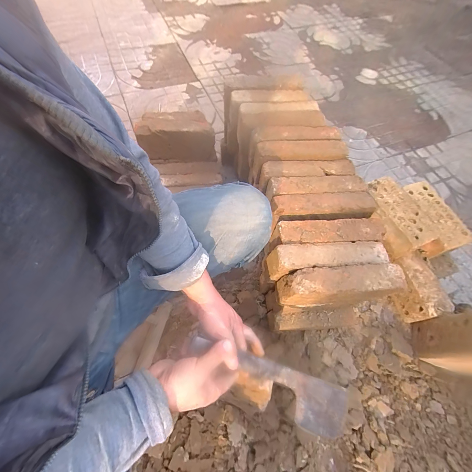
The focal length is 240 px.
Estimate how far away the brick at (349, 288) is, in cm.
48.6
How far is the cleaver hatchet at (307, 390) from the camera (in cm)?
41.3
